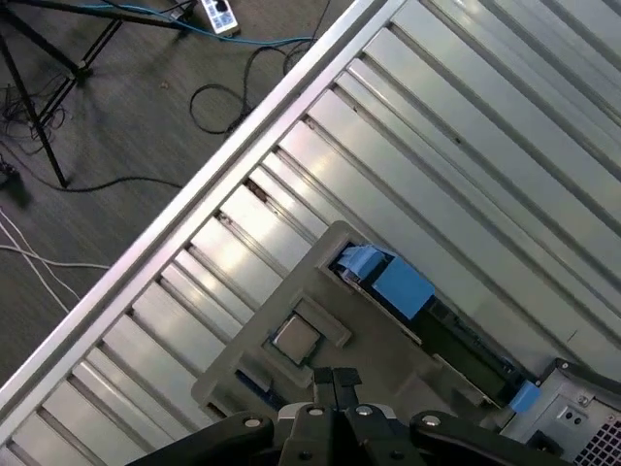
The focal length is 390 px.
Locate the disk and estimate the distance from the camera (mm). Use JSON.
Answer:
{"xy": [398, 285], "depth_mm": 193}

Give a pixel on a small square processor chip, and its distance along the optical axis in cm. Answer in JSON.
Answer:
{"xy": [296, 336], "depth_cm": 33.3}

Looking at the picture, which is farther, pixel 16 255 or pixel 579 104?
pixel 16 255

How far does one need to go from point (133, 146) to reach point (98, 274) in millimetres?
412

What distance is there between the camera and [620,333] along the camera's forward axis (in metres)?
0.353

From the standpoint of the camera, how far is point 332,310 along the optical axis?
1.116 feet

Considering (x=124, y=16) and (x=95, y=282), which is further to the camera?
(x=95, y=282)

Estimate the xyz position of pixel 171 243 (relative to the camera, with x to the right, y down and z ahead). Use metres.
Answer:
(-0.125, 0.005, 0.352)

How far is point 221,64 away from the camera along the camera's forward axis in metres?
1.204

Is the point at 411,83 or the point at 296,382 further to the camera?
the point at 411,83

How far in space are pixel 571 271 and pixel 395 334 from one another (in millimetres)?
176

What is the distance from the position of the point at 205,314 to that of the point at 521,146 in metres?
0.333

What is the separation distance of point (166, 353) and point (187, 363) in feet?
0.069

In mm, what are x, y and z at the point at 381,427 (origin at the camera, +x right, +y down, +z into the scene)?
(20, 52, 105)

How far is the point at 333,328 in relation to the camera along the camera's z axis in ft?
1.097

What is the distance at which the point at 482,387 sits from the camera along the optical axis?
196 mm

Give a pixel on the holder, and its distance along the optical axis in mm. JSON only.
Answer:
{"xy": [330, 282], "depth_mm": 341}

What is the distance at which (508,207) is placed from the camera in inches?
14.02

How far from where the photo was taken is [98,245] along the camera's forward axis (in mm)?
1187

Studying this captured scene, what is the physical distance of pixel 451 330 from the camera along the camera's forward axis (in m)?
0.197
